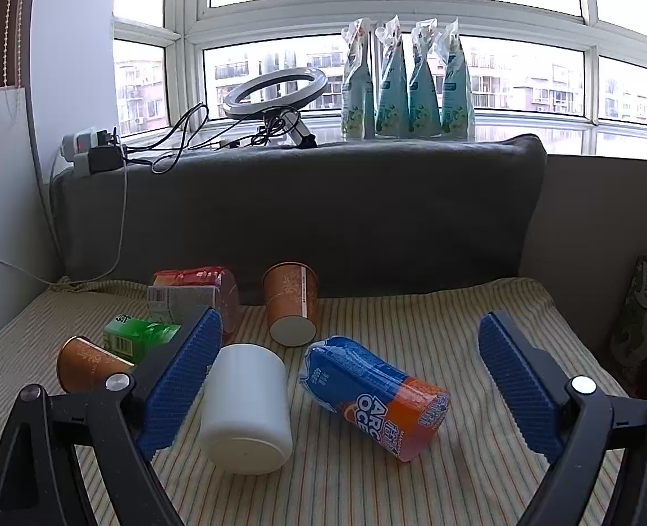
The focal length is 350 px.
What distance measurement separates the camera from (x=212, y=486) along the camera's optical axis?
231mm

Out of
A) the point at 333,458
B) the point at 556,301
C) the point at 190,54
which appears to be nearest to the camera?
the point at 333,458

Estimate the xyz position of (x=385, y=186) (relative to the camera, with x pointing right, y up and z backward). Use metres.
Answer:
(0.082, 0.101, -0.448)

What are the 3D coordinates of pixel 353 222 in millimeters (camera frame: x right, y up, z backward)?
(41, 55, -470)

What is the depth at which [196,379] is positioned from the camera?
98 mm

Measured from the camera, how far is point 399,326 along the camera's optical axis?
40.3 centimetres

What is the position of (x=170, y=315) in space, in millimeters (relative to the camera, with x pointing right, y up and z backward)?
(-182, -66, -382)

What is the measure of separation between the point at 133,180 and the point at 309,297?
32.8 cm

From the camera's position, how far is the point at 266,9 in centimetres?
96.0

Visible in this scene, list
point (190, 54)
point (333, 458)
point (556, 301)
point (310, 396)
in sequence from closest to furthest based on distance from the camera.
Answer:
1. point (333, 458)
2. point (310, 396)
3. point (556, 301)
4. point (190, 54)

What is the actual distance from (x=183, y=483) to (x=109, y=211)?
0.441 meters

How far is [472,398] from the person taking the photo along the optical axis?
11.32 inches

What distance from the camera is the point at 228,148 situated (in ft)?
1.677

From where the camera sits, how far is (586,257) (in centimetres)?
47.4

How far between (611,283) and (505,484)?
0.519m

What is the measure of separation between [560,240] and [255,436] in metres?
0.517

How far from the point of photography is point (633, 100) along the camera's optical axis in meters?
0.937

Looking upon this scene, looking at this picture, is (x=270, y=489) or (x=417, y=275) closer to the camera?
(x=270, y=489)

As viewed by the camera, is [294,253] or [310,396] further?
[294,253]

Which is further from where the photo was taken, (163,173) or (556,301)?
(556,301)

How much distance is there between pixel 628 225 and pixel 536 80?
915 millimetres

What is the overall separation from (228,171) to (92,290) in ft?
1.148

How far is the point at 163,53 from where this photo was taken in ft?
3.302
